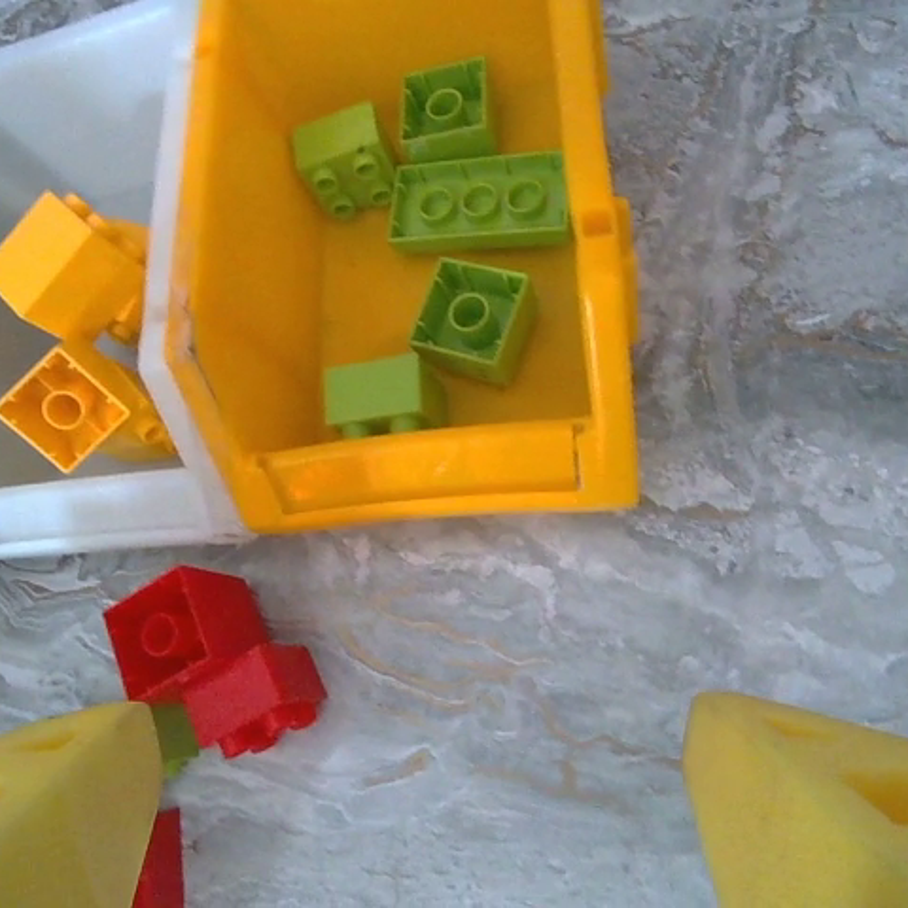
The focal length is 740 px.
Input: Would panning the wrist camera slightly right bring the white container at column 63, row 112 nearer the image centre?
Output: No
Input: If this photo were flipped left-to-right, on which side would the orange-yellow container at column 286, row 292 appear, left or right?
Output: Right
